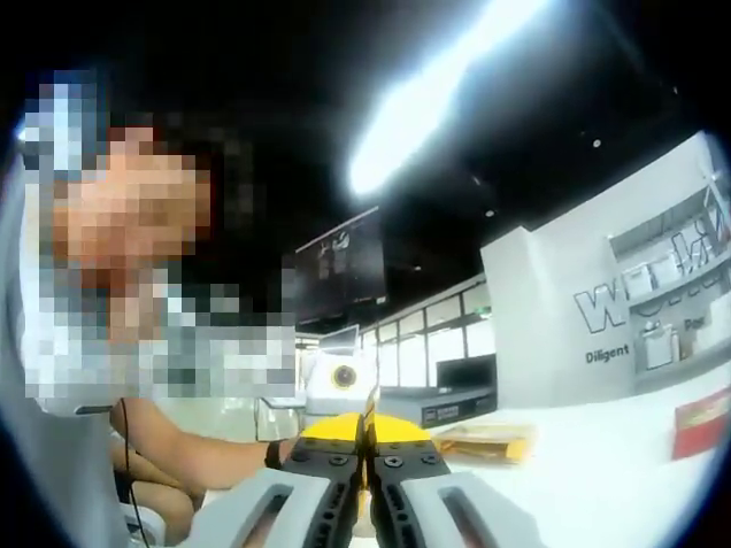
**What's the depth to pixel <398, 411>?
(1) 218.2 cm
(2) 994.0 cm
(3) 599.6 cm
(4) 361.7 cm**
1

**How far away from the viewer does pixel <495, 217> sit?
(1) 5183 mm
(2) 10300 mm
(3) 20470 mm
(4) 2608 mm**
4

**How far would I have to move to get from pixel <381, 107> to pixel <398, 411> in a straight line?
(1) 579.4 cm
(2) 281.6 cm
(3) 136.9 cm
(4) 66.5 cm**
2

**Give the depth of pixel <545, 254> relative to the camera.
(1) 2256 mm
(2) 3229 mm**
1

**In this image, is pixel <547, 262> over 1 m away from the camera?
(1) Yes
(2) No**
1

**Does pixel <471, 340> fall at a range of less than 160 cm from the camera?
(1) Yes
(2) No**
2

